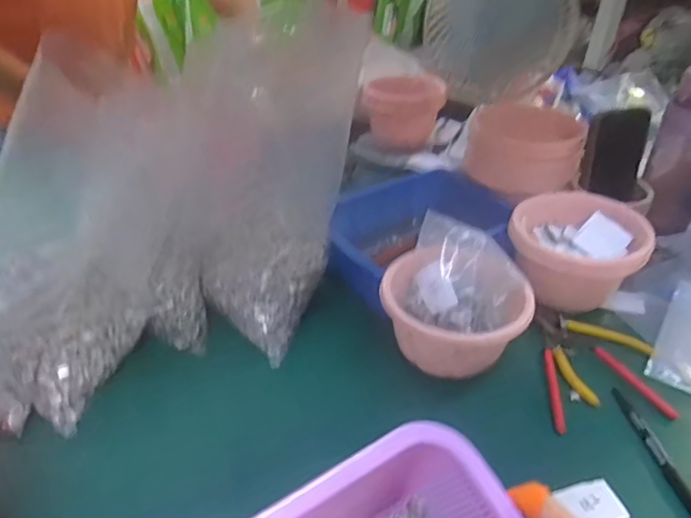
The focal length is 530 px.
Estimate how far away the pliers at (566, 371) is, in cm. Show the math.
Edges: (550, 414), (678, 414)
Real size across the view ≈ 13.4 cm
Apparent size = 678 - 550 = 128 px
Distance = focal length * real size / apparent size = 530 * 13.4 / 128 = 55.5 cm
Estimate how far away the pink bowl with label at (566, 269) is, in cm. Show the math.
Edges: (509, 237), (655, 237)
Real size across the view ≈ 17.8 cm
Apparent size = 655 - 509 = 146 px
Distance = focal length * real size / apparent size = 530 * 17.8 / 146 = 64.6 cm
